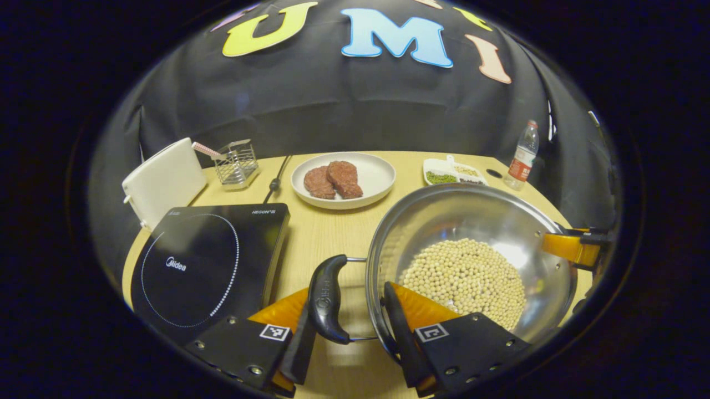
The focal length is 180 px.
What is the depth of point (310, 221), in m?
0.28
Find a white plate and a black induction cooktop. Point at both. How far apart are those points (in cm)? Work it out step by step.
White plate: pixel (375, 170), depth ≈ 39.1 cm
Black induction cooktop: pixel (208, 259), depth ≈ 14.3 cm
Offset in the image plane ≈ 26.7 cm
Depth offset = 39.1 - 14.3 = 24.8 cm
Distance = sqrt(offset in the image plane^2 + depth offset^2) = sqrt(26.7^2 + 24.8^2) = 36.4 cm
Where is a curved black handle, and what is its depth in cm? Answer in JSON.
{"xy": [324, 288], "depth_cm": 10.3}
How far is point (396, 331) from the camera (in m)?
0.07
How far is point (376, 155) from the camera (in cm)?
49.7
